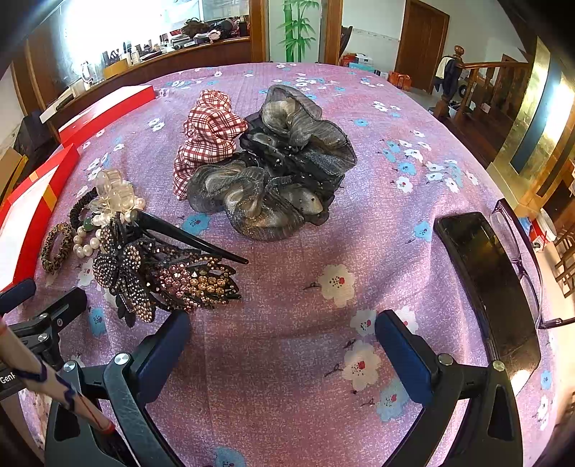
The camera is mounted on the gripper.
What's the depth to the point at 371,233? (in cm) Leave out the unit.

14.2

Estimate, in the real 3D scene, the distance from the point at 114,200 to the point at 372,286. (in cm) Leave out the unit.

19.7

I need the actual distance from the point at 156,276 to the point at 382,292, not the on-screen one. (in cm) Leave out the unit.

12.2

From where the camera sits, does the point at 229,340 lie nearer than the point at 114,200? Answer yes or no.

yes

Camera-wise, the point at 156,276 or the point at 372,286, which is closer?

point at 156,276

